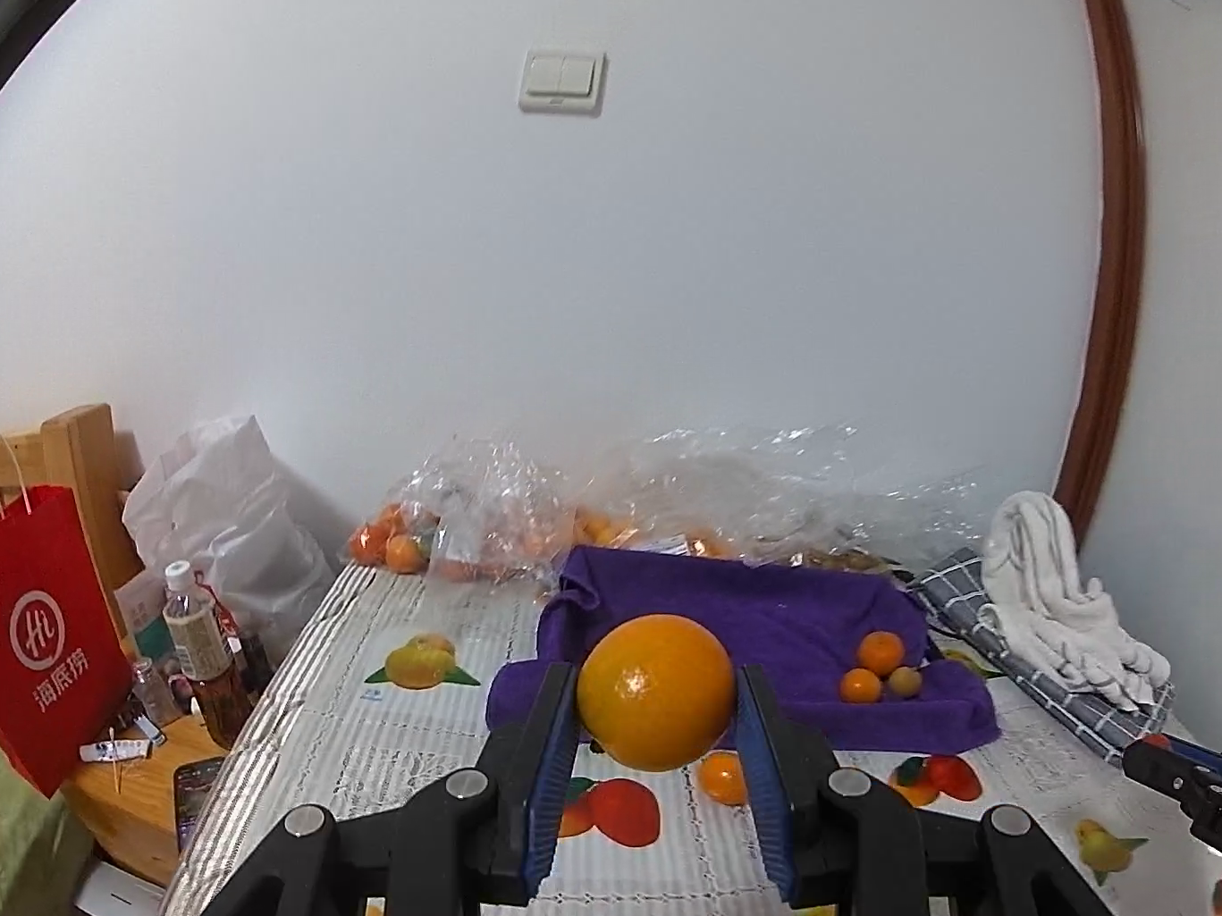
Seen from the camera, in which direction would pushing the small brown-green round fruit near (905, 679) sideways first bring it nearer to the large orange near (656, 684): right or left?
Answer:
left
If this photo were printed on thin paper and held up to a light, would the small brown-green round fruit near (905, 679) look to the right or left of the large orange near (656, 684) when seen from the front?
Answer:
right
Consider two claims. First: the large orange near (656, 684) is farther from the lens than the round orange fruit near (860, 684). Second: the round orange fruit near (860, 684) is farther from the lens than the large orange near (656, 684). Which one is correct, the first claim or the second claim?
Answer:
the second claim
